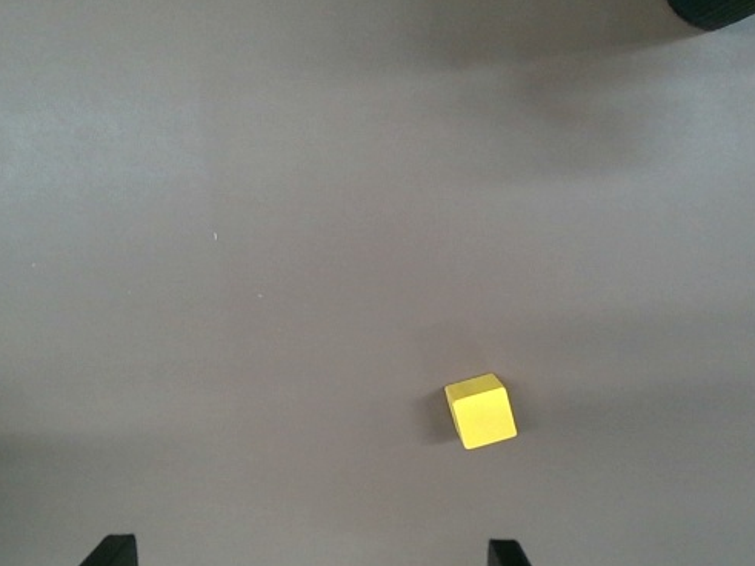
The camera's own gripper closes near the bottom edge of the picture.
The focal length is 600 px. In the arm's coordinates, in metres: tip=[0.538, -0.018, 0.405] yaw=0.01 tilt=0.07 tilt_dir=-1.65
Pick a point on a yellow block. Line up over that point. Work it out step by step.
Yellow block: pixel (478, 400)
Spot straight below the gripper: (344, 320)
Error right in the picture ≈ 0.117 m
Error up in the picture ≈ -0.066 m
Picture right, in the arm's axes = (cos(yaw), sin(yaw)) = (cos(0.01), sin(0.01)) = (1.000, 0.010)
Picture up, in the arm's axes = (-sin(yaw), cos(yaw)) = (-0.010, 1.000)
Move = error right × picture right + error up × picture up = 0.117 × (1.000, 0.010) + (-0.066) × (-0.010, 1.000) = (0.118, -0.065) m
Goal = tip + move = (0.538, -0.018) + (0.118, -0.065) = (0.656, -0.083) m
Distance to move = √(0.118² + (-0.065)²) = 0.135 m
Already lined up (within 0.02 m)? 0.135 ≥ 0.02, so no
